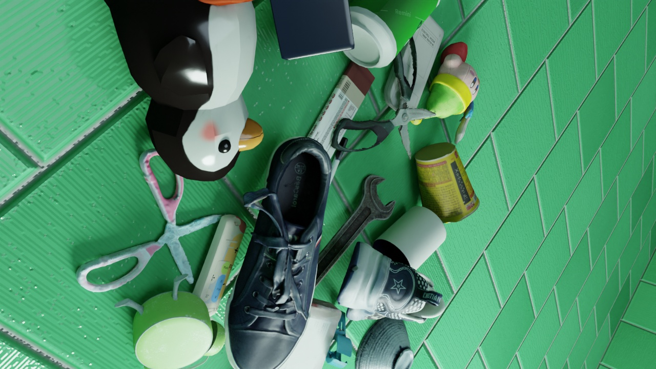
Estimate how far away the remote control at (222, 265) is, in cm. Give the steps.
Edges: (237, 216), (204, 303)
True size across the view: about 11.0 cm
Apparent size = sqrt((237 - 204)^2 + (303 - 216)^2) = 93 px
Focal length: about 470 px
Distance from the camera = focal length * true size / apparent size = 470 * 11.0 / 93 = 55.6 cm
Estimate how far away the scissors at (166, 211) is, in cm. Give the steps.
Edges: (156, 150), (80, 286)
True size across the view: about 16.4 cm
Apparent size = sqrt((156 - 80)^2 + (286 - 150)^2) = 156 px
Distance from the camera = focal length * true size / apparent size = 470 * 16.4 / 156 = 49.4 cm
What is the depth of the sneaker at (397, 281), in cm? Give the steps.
Edges: (337, 301), (444, 301)
True size across the view: about 15.4 cm
Apparent size = 444 - 337 = 107 px
Distance from the camera = focal length * true size / apparent size = 470 * 15.4 / 107 = 67.6 cm
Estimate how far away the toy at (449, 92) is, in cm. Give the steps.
Edges: (462, 42), (456, 143)
True size across the view: about 16.5 cm
Apparent size = sqrt((462 - 456)^2 + (143 - 42)^2) = 101 px
Distance from the camera = focal length * true size / apparent size = 470 * 16.5 / 101 = 76.8 cm
